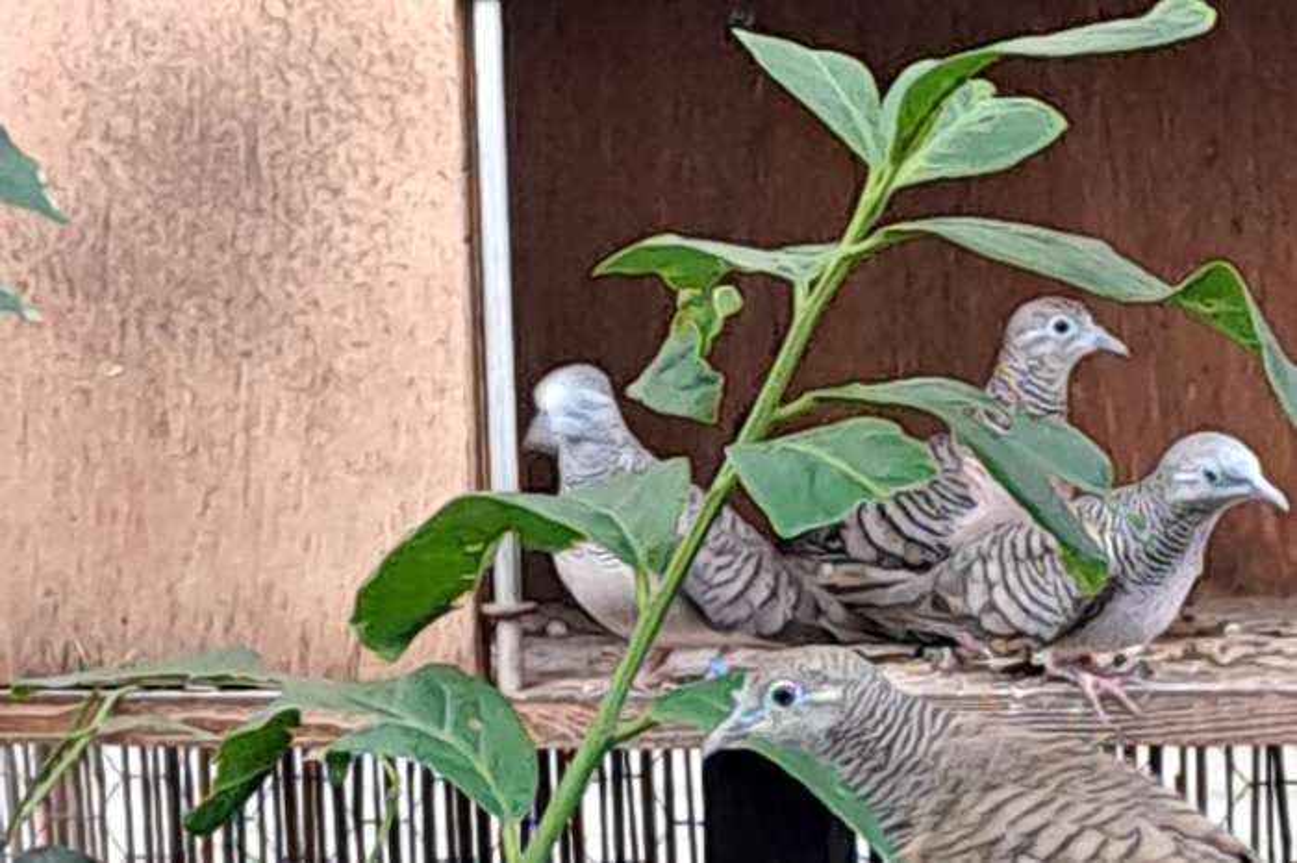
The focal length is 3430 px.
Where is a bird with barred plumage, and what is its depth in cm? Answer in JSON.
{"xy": [1044, 584], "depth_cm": 114.1}
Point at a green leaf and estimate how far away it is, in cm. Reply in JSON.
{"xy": [397, 728], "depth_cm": 82.7}
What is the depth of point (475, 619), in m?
1.10
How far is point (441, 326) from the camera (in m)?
1.09
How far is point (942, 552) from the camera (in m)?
1.21
